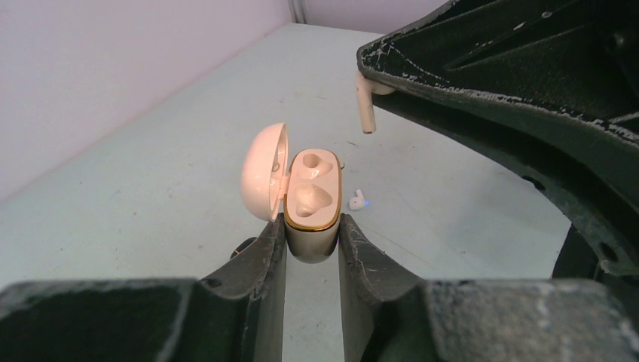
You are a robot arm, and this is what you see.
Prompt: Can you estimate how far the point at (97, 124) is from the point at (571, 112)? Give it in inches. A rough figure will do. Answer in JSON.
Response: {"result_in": 28}

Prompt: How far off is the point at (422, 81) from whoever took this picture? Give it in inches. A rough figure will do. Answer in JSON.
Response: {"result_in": 5}

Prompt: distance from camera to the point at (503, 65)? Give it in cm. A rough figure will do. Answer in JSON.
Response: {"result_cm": 11}

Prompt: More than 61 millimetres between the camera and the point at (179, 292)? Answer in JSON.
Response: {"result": false}

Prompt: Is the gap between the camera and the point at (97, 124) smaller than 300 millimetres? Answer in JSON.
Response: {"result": false}

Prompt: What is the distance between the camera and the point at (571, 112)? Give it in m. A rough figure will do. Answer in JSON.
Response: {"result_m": 0.09}

